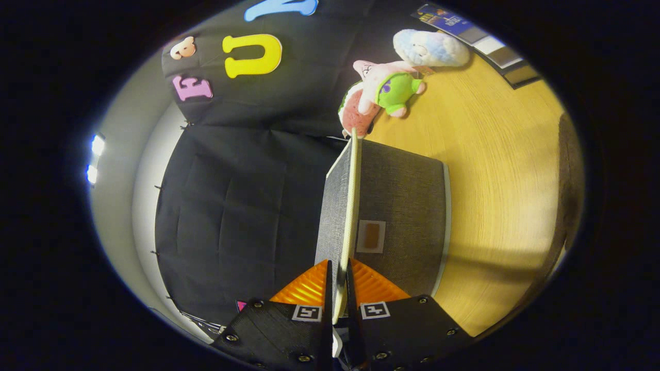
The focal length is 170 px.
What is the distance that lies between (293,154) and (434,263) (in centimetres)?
104.7

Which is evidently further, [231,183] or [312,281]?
[231,183]

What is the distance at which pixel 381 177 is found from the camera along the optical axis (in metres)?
0.189

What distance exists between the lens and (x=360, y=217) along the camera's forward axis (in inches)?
6.66

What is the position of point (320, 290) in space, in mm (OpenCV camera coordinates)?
(-9, 71, 89)

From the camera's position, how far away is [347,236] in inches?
5.63

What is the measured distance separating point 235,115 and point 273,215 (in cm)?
82.7

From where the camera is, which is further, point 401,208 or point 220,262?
point 220,262

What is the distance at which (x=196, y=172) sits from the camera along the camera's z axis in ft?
3.034

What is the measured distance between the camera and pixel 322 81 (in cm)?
60.0

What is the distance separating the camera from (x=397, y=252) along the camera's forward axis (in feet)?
0.571

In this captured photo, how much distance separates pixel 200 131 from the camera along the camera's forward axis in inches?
39.43

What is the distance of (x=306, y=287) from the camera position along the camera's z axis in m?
0.093

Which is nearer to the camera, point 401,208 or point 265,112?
point 401,208

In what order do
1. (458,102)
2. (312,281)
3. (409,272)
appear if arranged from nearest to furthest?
(312,281), (409,272), (458,102)

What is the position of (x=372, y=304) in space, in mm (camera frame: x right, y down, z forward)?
(19, 66, 67)

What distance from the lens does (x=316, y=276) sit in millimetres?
108

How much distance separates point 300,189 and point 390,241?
2.911 feet

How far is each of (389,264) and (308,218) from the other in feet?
2.757

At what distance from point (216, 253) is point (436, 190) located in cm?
116.1

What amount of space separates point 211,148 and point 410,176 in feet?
4.378

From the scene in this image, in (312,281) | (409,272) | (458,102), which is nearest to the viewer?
(312,281)

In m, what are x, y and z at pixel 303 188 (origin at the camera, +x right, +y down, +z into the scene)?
(-0.192, -0.027, 1.019)
